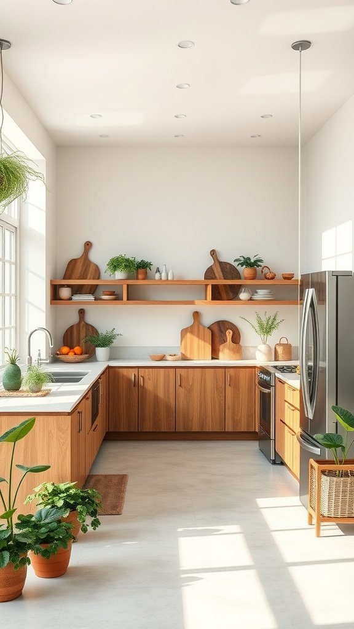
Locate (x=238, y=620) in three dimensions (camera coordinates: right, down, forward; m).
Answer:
(0.28, 1.37, 2.62)

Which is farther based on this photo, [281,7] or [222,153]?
[222,153]

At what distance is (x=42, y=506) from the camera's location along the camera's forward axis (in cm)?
330

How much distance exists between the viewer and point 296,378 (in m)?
4.92

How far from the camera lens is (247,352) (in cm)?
664

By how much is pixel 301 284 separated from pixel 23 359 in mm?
2841

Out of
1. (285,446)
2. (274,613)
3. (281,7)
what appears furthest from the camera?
(285,446)

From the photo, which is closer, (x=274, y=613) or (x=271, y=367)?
(x=274, y=613)

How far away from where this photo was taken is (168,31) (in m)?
3.76

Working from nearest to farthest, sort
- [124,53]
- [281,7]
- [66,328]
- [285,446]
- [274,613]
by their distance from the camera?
[274,613], [281,7], [124,53], [285,446], [66,328]

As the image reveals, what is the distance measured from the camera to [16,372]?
4.09 meters

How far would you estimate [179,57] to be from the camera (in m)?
4.17

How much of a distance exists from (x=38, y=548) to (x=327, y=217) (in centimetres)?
405

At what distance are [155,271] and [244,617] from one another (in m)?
4.38

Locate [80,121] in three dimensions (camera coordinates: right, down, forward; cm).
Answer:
(-93, -186, 566)

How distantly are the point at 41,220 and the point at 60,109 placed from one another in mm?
1141

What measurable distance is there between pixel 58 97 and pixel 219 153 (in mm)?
2212

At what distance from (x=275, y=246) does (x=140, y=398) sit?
2.30 metres

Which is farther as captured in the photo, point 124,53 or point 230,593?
point 124,53

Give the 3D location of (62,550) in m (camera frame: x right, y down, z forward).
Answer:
(-0.59, 1.22, 3.02)

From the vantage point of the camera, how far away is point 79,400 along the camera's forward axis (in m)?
3.92

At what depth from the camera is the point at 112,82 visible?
15.2ft

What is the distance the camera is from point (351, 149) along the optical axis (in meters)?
4.92
